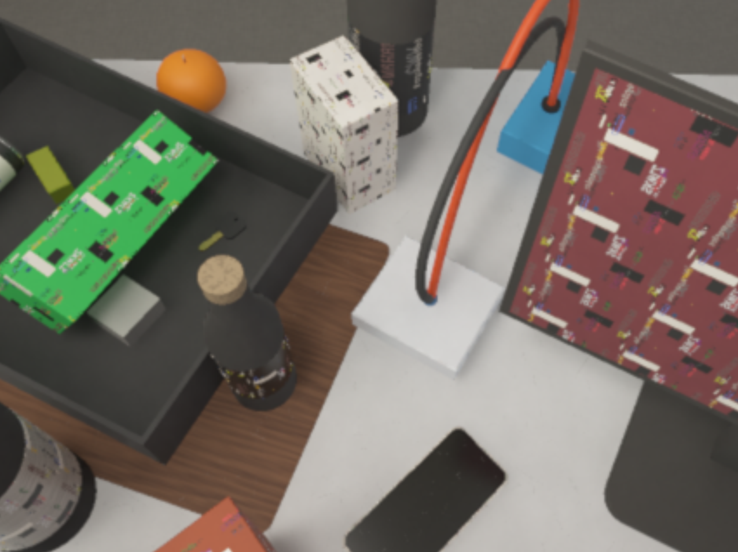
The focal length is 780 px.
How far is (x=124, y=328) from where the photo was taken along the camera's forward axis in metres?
0.768

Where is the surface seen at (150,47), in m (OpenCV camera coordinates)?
(-0.471, -0.504, 1.773)

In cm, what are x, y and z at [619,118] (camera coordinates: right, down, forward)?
(13.0, -8.2, 38.7)

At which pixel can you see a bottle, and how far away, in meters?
[245, 337], 0.617 meters

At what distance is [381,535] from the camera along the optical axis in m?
0.700

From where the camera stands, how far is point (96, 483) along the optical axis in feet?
2.415

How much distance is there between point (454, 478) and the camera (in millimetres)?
718

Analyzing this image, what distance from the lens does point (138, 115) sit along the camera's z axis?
2.931 ft

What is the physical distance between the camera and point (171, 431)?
713 mm

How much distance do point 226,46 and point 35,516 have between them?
4.373 ft

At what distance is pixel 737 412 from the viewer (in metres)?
0.587

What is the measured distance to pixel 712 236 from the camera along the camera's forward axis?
0.426 m
